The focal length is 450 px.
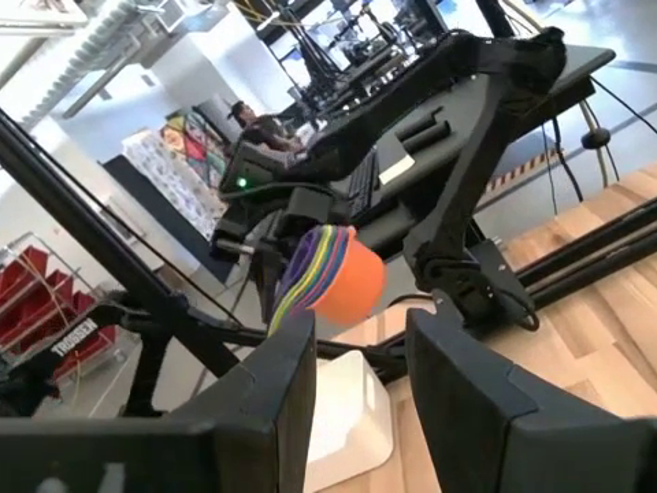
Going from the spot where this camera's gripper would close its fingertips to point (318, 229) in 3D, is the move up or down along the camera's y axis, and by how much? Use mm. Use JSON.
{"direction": "up", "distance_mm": 34}

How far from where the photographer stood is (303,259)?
0.414 metres

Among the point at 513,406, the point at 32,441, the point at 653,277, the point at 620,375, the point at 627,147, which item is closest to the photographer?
the point at 32,441

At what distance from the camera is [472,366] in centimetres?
7.4

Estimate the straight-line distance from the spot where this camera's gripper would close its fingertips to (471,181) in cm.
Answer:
47.4

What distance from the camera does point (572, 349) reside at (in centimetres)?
50.7

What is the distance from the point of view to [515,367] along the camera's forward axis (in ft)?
0.244

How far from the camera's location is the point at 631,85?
8.503ft

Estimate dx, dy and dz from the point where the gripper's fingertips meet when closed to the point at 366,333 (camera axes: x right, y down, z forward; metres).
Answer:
(0.057, 0.135, 0.677)

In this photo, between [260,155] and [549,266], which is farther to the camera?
[549,266]

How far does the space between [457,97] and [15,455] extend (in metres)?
1.150

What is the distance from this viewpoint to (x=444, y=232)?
56.1 cm

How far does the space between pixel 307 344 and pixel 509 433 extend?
39mm

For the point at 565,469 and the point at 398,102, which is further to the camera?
the point at 398,102

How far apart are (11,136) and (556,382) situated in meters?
0.684

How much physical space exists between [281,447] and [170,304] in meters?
0.578

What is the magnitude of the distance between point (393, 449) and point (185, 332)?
1.039ft

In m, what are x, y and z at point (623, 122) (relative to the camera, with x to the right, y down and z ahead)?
(1.561, -0.655, 2.343)

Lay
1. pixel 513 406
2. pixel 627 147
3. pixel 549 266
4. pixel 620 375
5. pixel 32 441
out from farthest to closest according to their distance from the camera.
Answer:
pixel 627 147 > pixel 549 266 > pixel 620 375 > pixel 513 406 > pixel 32 441

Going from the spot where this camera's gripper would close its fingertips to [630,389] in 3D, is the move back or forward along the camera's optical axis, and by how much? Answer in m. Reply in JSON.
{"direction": "forward", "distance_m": 0.322}

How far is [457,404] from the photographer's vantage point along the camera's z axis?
7.7 cm

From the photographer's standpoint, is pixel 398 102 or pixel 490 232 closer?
pixel 398 102

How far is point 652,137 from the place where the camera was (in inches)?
82.64

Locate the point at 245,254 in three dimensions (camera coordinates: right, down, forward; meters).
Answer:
(-0.091, 0.008, 0.484)

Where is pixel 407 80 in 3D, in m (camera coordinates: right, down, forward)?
(0.086, -0.183, 0.487)

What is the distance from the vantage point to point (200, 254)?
3803mm

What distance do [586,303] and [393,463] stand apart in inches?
12.06
